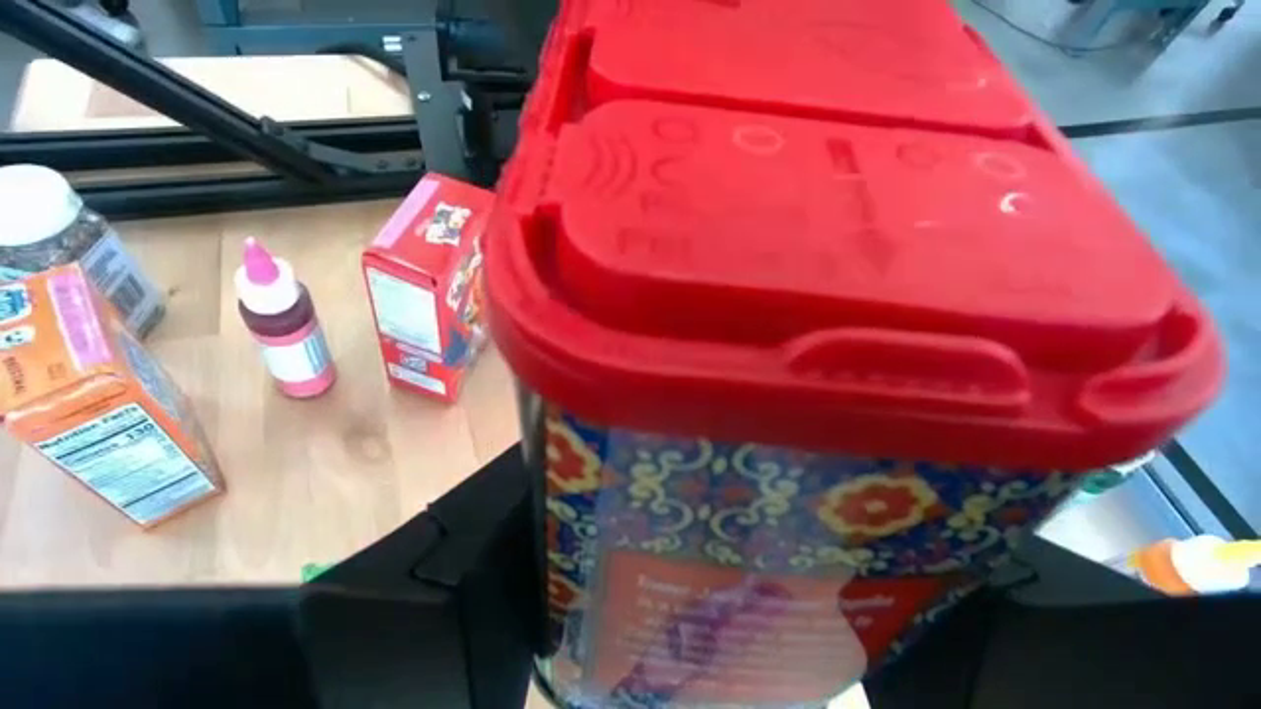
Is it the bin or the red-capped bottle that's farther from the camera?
red-capped bottle
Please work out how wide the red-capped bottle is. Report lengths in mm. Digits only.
34
